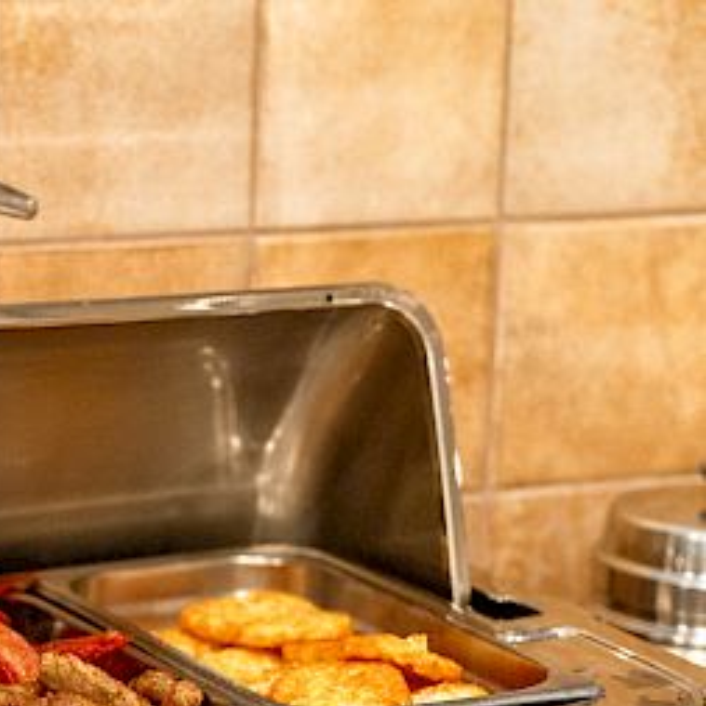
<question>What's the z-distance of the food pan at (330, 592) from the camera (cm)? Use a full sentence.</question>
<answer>In camera coordinates, the food pan at (330, 592) has a depth of 222.9cm.</answer>
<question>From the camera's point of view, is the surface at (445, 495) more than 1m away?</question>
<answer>Yes</answer>
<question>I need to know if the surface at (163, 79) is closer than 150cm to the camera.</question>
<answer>No</answer>
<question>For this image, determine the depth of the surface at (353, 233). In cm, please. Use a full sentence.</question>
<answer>The surface at (353, 233) lies at roughly 235.8cm from the camera.</answer>
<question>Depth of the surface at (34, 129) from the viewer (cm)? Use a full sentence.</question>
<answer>The range from the camera to the surface at (34, 129) is 224.5cm.</answer>
